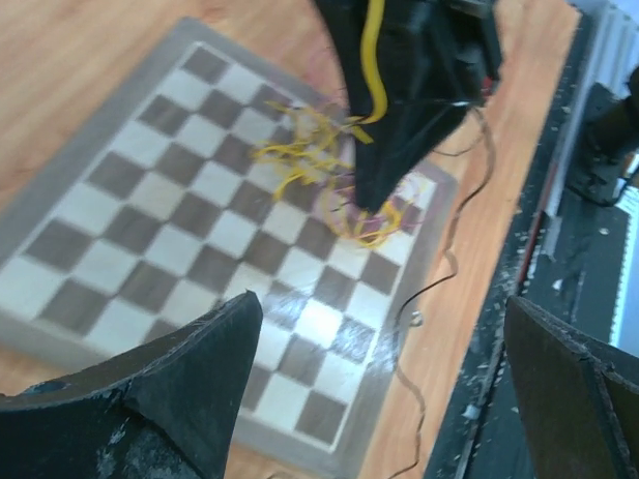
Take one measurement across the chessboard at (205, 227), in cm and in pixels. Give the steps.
Physical size ≈ 27.1 cm
Opposite edges: (50, 162), (397, 307)
Size in pixels = √((397 - 50)² + (307 - 162)²) = 376 px
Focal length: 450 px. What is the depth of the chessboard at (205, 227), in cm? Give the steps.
Depth = focal length × physical size / size in pixels = 450 × 27.1 / 376 = 32.4 cm
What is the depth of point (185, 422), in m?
0.094
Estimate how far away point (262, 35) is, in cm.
43.5
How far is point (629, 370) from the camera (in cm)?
8.7
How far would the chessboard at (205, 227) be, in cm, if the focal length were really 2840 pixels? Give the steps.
Depth = focal length × physical size / size in pixels = 2840 × 27.1 / 376 = 204.7 cm
